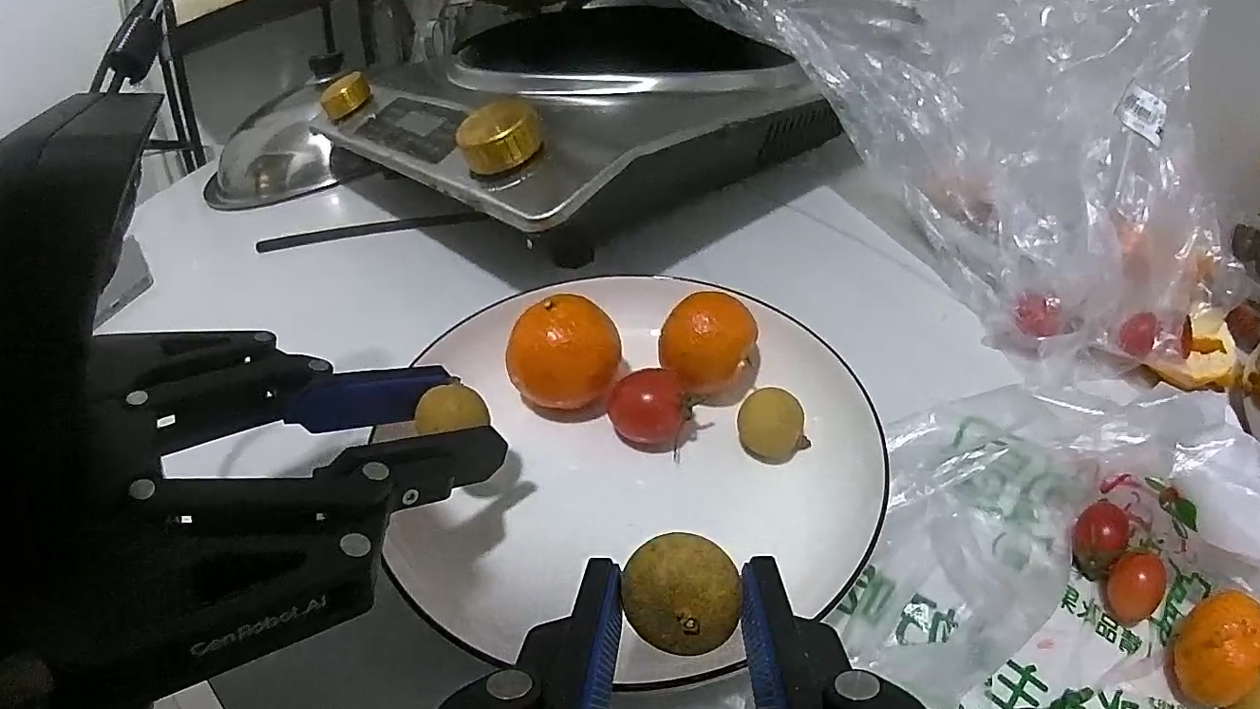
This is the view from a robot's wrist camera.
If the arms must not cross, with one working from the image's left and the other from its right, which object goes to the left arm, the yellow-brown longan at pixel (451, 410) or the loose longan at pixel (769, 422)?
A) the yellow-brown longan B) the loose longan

A)

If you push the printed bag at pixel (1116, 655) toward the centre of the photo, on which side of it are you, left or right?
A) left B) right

B)

